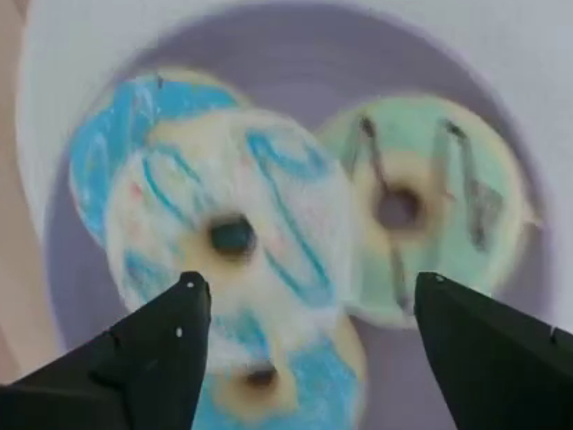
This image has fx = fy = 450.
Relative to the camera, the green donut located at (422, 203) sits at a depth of 156 mm.
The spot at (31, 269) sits 220 mm from the camera.
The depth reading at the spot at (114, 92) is 169 mm.
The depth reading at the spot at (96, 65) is 214 mm.
